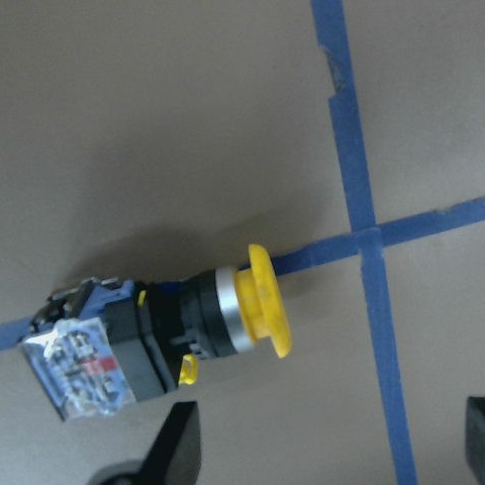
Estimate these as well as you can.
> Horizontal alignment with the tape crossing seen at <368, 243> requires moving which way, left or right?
right
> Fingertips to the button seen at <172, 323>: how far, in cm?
approx. 6.1 cm
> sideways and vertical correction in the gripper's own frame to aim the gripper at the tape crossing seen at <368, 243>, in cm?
right: 1.6 cm and up: 5.6 cm
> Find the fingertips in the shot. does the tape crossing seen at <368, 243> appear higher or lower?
higher
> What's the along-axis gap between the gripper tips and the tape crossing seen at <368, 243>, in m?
approx. 0.024 m
